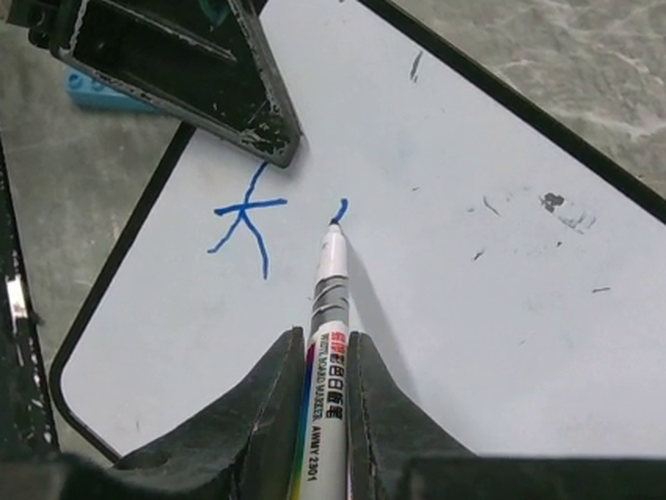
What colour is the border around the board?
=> Black
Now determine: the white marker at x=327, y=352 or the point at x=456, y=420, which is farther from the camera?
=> The point at x=456, y=420
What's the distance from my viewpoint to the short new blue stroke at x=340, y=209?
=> 0.206 m
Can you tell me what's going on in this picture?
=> A gripper is holding a marker against a whiteboard and drawing blue strokes, with a dark, scuffed object resting over the board's edge.
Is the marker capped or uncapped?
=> The marker is uncapped, with its tip touching the board.
